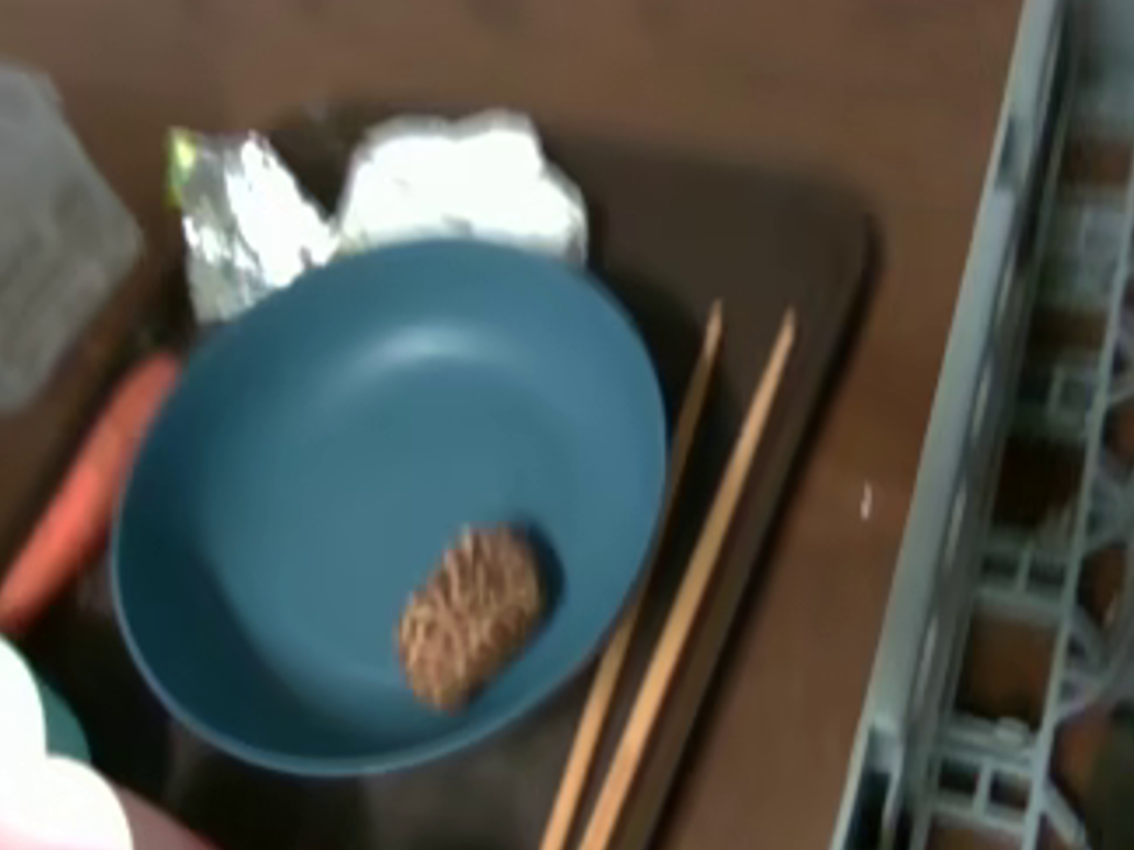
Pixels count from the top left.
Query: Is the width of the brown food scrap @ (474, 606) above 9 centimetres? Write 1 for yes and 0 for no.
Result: 0
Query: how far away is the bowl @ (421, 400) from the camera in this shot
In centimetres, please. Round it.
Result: 46 centimetres
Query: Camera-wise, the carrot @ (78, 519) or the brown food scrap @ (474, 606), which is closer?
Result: the brown food scrap
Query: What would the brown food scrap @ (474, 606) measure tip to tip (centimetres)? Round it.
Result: 6 centimetres
